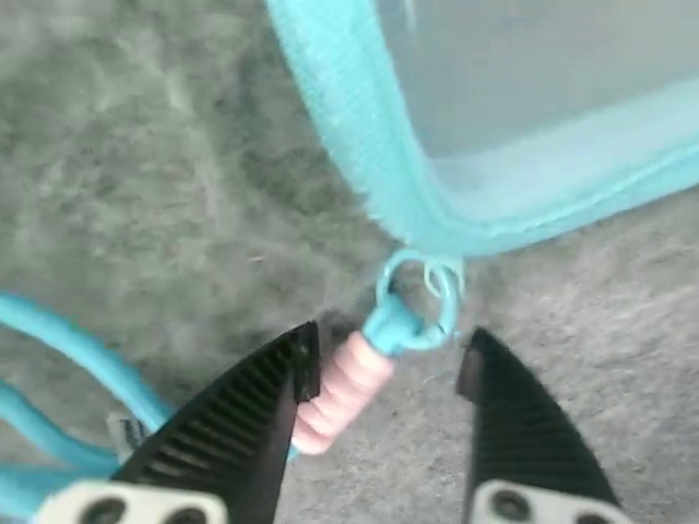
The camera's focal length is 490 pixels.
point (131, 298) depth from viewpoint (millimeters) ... 123
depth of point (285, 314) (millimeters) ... 131
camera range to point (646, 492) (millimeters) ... 199
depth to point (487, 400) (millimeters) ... 102
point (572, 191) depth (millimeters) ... 120
